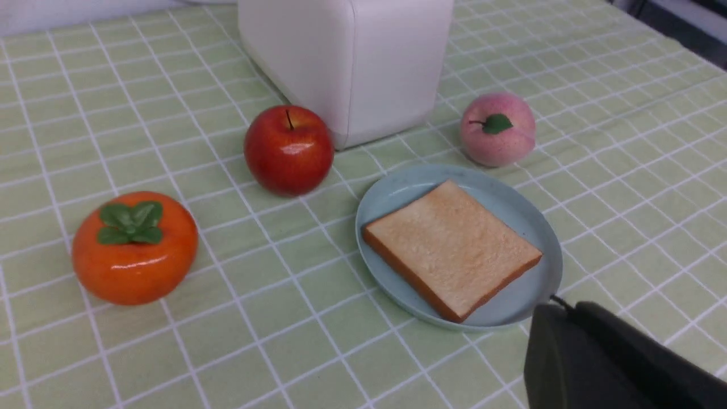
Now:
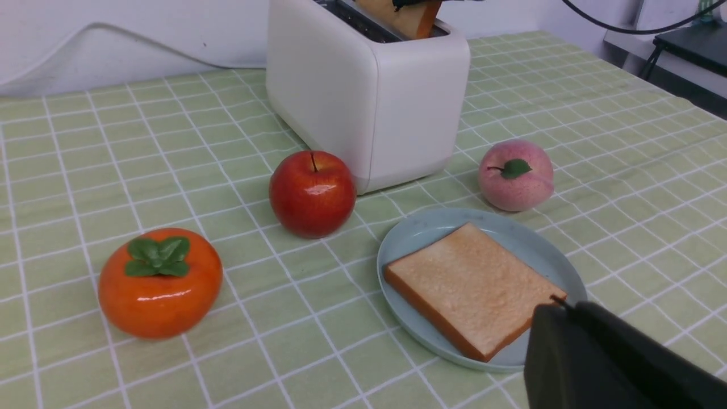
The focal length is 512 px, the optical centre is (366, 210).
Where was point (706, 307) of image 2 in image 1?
[677, 264]
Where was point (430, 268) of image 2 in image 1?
[409, 229]
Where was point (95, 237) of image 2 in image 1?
[66, 196]
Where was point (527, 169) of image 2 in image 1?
[508, 125]
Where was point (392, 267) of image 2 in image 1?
[370, 227]
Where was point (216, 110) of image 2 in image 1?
[187, 54]
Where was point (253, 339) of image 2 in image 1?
[232, 303]
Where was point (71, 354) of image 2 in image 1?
[48, 320]
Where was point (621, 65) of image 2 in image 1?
[613, 0]
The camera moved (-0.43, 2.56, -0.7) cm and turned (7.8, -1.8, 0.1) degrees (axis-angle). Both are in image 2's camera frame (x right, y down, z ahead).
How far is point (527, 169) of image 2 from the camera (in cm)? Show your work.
Match in image 1: (508, 125)
Lens distortion: small
Corrected for the turn = (508, 125) rotated by (-7.8, 1.8, -0.1) degrees = (523, 195)
Disparity in y = 195 - 169 = 26 px
Pixels from centre = 195 - 210 = -15 px
Depth = (focal length · move down - pixels from centre · move ahead) / disparity = (512 · 2.56 - (-15) · (-0.7)) / 26 = (1310.72 - 10.5) / 26 = 1300.22 / 26 = 50.0 cm
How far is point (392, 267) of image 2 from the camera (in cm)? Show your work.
Match in image 1: (370, 227)
Lens distortion: small
Corrected for the turn = (370, 227) rotated by (-7.8, 1.8, -0.1) degrees = (386, 298)
Disparity in y = 298 - 267 = 31 px
Pixels from centre = 298 - 210 = 88 px
Depth = (focal length · move down - pixels from centre · move ahead) / disparity = (512 · 2.56 - 88 · (-0.7)) / 31 = (1310.72 - (-61.6)) / 31 = 1372.32 / 31 = 44.3 cm
